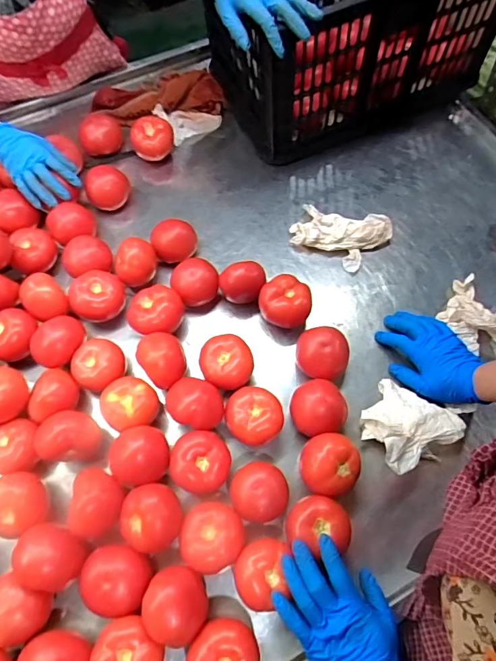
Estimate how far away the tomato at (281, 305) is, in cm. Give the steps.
Edge pixels: (285, 274), (285, 329)
Physical size: about 8.7 cm
Size in pixels = 329 - 274 = 55 px
Focal length: about 450 px
Depth = focal length * physical size / size in pixels = 450 * 8.7 / 55 = 71.2 cm
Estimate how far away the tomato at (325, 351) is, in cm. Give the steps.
Edge pixels: (328, 326), (328, 380)
Physical size: about 8.1 cm
Size in pixels = 380 - 326 = 54 px
Depth = focal length * physical size / size in pixels = 450 * 8.1 / 54 = 67.5 cm
